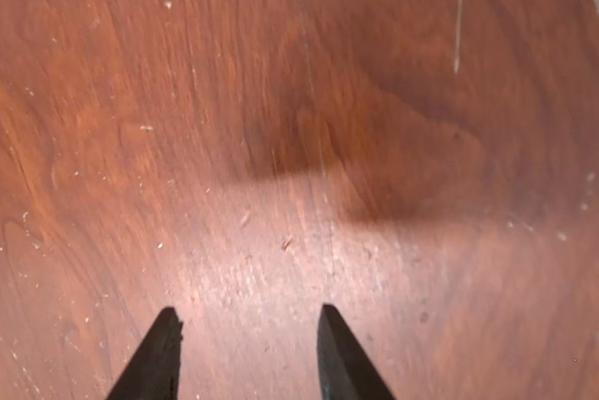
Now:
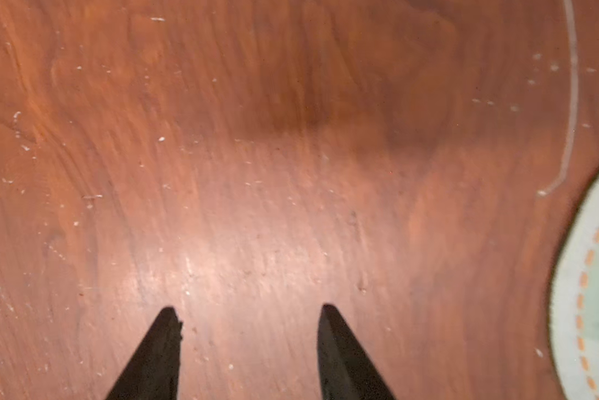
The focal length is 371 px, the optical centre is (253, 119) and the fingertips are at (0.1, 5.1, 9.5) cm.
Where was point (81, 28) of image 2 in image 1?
[75, 136]
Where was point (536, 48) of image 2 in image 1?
[588, 167]
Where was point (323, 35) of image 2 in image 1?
[321, 146]
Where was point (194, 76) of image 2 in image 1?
[187, 185]
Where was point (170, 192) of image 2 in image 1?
[172, 295]
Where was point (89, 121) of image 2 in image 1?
[90, 224]
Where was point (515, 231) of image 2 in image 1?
[570, 376]
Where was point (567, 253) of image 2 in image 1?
out of view
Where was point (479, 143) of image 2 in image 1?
[518, 272]
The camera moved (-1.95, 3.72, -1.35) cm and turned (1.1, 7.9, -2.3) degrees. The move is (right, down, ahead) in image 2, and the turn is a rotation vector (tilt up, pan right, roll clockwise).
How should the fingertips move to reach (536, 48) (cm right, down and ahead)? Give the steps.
Same point in image 1: (588, 167)
Lens distortion: small
With the camera's turn undone = (588, 167) rotated by (-1.1, -7.9, 2.3) degrees = (504, 180)
Shift in y = 180 − 48 = 132 px
Pixels from centre = 180 − 119 = 61 px
Depth = (focal length × move down − pixels from centre × move ahead) ÷ shift = (371 × 3.72 − 61 × (-1.35)) ÷ 132 = (1380.12 − (-82.35)) ÷ 132 = 1462.47 ÷ 132 = 11.1 cm
Right of the camera = (x − centre x) × depth ÷ focal length = (536 − 253) × 11.1 ÷ 371 = 8.5 cm
Down from the camera = (y − centre y) × depth ÷ focal length = (48 − 119) × 11.1 ÷ 371 = -2.1 cm
From the fingertips = (right, down, depth) − fingertips = (8.5, -2.1, 11.1) − (0.1, 5.1, 9.5) = (8.4, -7.2, 1.6) cm
Would closing now pinch that exact spot? no
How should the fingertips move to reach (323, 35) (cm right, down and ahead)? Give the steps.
Same point in image 1: (321, 146)
Lens distortion: small
With the camera's turn undone = (321, 146) rotated by (-1.1, -7.9, 2.3) degrees = (268, 154)
Shift in y = 154 − 35 = 119 px
Pixels from centre = 154 − 119 = 35 px
Depth = (focal length × move down − pixels from centre × move ahead) ÷ shift = (371 × 3.72 − 35 × (-1.35)) ÷ 119 = (1380.12 − (-47.25)) ÷ 119 = 1427.37 ÷ 119 = 12.0 cm
Right of the camera ≈ 2.3 cm
Down from the camera ≈ -2.5 cm
From the fingertips = (right, down, depth) − fingertips = (2.3, -2.5, 12.0) − (0.1, 5.1, 9.5) = (2.2, -7.6, 2.5) cm
Would closing now pinch that exact spot? no
